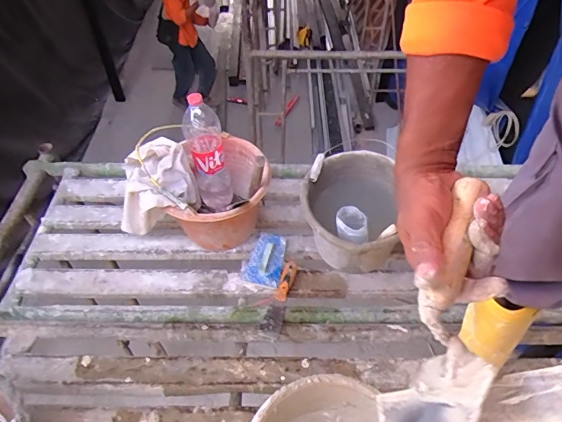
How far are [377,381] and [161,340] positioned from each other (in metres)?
0.478

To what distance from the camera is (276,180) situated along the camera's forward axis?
120.3 centimetres

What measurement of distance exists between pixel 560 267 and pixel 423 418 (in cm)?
31.9

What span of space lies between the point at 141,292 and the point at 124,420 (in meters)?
0.294

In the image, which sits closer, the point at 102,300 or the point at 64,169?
the point at 102,300

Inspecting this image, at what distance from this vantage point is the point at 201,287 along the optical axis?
102.2 cm

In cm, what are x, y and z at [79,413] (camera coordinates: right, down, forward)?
(-39.9, 40.3, 84.1)

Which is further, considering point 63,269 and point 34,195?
point 34,195

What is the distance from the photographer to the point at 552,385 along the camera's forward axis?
0.957 feet

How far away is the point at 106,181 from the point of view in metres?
1.258

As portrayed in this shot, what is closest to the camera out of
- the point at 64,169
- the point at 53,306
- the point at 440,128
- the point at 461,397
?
the point at 461,397

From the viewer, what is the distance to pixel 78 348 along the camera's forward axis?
0.933 meters

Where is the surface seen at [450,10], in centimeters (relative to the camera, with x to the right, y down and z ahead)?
(15.0, -17.7, 36.3)

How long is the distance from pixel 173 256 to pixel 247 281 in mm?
218

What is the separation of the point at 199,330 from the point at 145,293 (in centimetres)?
17.6

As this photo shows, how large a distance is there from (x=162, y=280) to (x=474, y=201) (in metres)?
0.838

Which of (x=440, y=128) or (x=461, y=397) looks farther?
(x=440, y=128)

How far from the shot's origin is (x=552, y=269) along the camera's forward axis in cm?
51.9

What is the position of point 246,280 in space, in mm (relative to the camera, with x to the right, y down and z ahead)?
(-84, 168, 1016)

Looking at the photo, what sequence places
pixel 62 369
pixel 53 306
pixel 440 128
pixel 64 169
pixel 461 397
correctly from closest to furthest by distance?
pixel 461 397, pixel 440 128, pixel 62 369, pixel 53 306, pixel 64 169

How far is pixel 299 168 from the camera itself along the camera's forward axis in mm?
1270

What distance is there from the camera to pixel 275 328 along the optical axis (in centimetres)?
94.8

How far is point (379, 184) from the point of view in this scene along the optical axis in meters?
1.070
